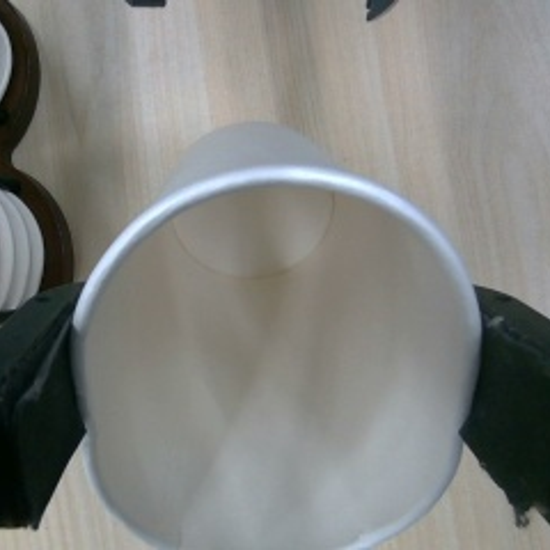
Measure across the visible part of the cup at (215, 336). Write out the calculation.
Physical size ≈ 6.7 cm
Endpoints: (74, 339), (479, 333)
Size in pixels = √((479 − 74)² + (339 − 333)²) = 405 px
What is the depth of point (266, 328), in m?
0.18
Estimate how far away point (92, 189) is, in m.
0.25
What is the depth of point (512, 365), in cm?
7.6
